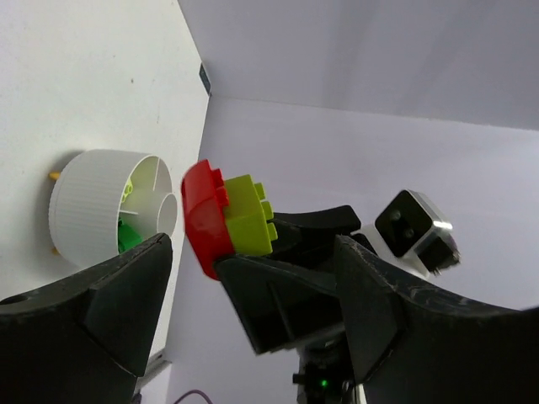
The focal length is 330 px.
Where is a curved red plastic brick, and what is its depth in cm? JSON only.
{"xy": [205, 198], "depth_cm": 15.2}
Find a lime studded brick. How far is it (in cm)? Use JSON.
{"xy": [248, 214], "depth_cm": 15.8}
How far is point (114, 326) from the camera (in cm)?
9.4
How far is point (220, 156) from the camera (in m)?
0.941
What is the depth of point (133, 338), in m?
0.107
